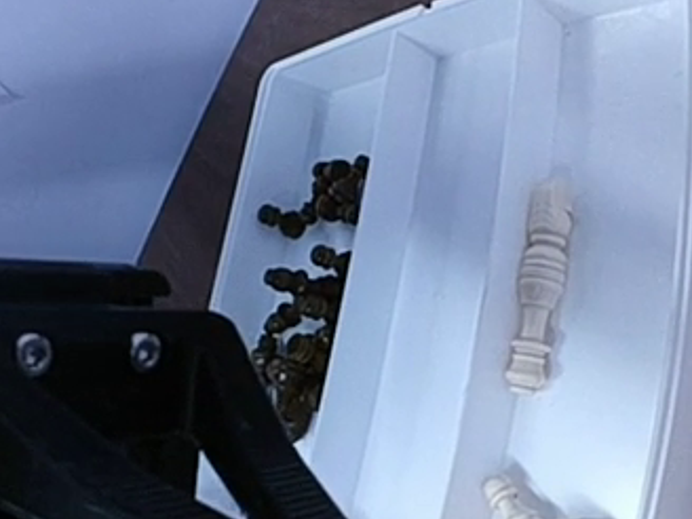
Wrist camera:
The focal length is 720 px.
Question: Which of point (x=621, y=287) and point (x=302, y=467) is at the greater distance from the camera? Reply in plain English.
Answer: point (x=621, y=287)

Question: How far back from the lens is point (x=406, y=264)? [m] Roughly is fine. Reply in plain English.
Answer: 0.35 metres, roughly.

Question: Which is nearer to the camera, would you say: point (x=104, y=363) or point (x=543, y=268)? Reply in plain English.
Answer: Point (x=104, y=363) is closer to the camera.

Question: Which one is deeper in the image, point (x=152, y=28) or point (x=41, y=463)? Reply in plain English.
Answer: I'd go with point (x=152, y=28).

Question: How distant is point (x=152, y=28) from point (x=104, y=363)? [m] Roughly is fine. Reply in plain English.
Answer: Looks like 0.53 metres.

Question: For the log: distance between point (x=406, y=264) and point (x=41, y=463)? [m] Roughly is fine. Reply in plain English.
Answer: Approximately 0.27 metres.

